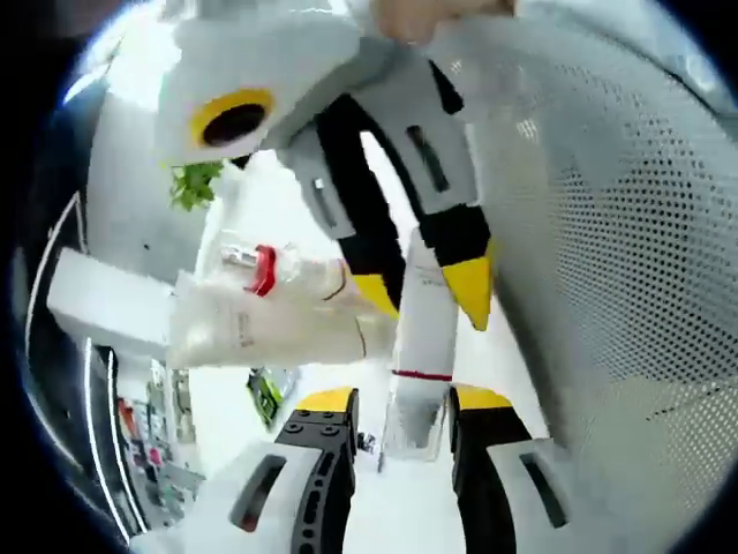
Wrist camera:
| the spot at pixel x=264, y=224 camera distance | 48 cm |
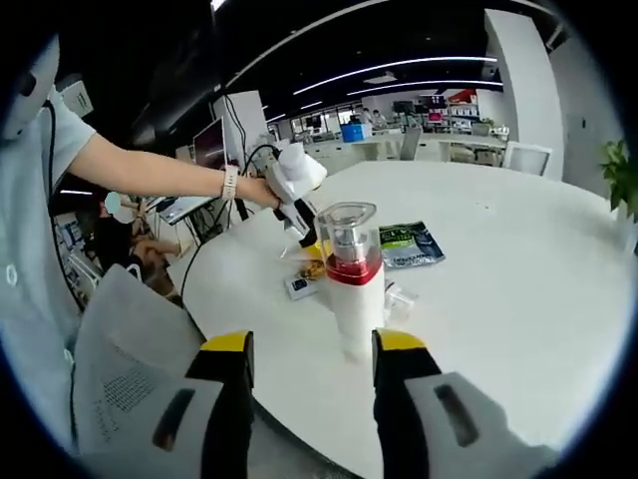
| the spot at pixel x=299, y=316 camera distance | 28 cm |
